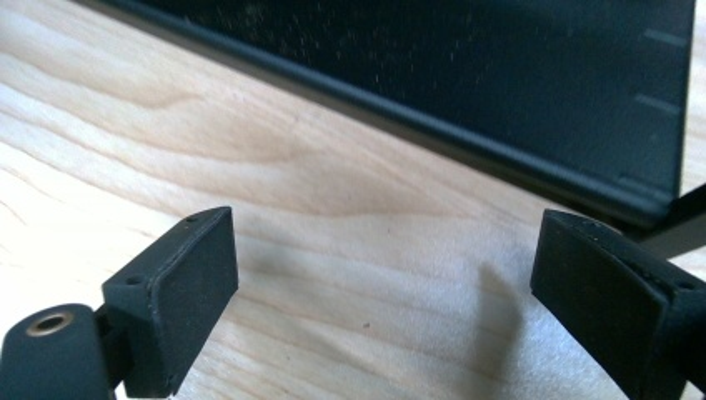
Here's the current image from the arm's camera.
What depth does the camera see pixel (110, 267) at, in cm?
about 9.7 centimetres

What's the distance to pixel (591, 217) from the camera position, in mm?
about 106 millimetres

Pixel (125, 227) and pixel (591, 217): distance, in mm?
about 136 millimetres

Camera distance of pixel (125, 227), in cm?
about 10.2 centimetres

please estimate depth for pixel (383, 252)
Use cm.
about 10.2 centimetres

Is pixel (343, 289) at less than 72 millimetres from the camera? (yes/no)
no

